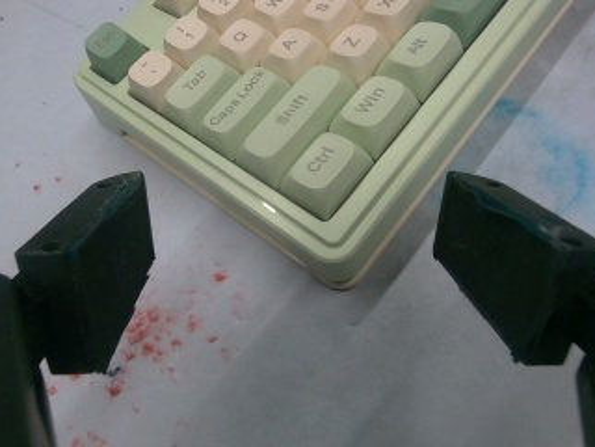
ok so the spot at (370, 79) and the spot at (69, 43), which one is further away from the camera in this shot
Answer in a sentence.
Between the spot at (370, 79) and the spot at (69, 43), the object deeper in the scene is the spot at (69, 43).
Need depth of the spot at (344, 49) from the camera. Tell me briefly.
The spot at (344, 49) is at a depth of 12.7cm.
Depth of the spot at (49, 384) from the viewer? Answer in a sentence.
The z-distance from the camera to the spot at (49, 384) is 13.4cm.
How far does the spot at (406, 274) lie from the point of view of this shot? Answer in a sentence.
In this image, the depth of the spot at (406, 274) is roughly 12.3cm.
